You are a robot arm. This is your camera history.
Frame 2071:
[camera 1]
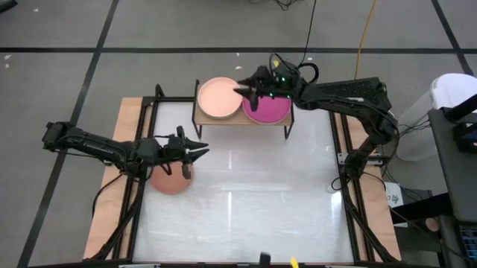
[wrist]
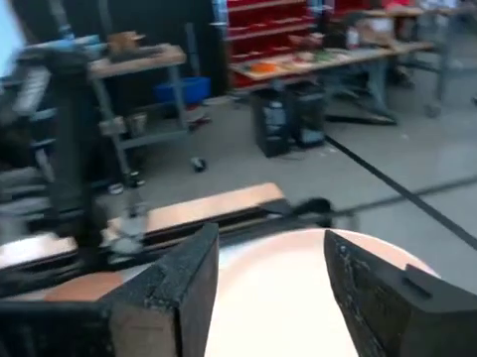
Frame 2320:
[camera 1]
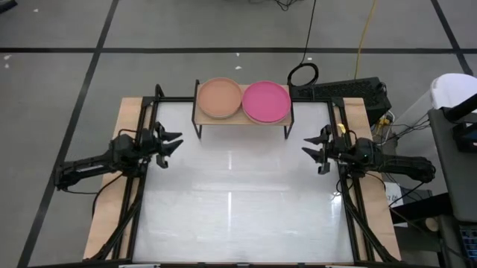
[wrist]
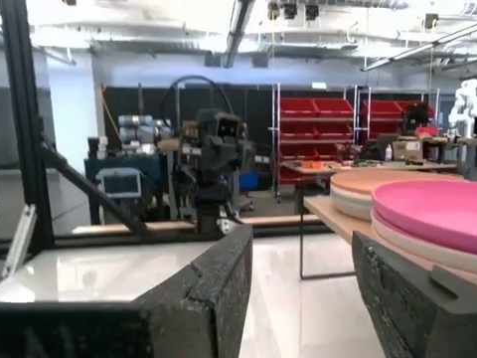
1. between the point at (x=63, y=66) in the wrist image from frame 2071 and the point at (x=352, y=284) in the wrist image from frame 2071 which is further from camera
The point at (x=63, y=66) in the wrist image from frame 2071.
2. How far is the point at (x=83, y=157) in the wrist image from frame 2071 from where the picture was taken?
About 1.8 ft.
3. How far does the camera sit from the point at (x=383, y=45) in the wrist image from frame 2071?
About 9.9 ft.
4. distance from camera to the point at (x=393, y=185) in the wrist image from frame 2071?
About 7.1 ft.
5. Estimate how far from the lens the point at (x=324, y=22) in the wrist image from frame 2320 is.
About 14.6 ft.
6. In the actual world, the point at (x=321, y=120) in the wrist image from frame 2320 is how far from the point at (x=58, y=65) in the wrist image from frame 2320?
About 12.2 ft.
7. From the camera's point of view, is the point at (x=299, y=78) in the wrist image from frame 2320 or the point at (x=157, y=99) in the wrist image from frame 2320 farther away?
The point at (x=299, y=78) in the wrist image from frame 2320.
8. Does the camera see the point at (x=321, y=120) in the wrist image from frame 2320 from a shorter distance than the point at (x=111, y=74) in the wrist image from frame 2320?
Yes.
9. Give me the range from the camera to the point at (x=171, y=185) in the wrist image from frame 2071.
About 8.5 ft.
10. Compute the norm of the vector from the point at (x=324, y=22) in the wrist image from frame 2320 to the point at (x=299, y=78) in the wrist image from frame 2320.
About 2.7 ft.
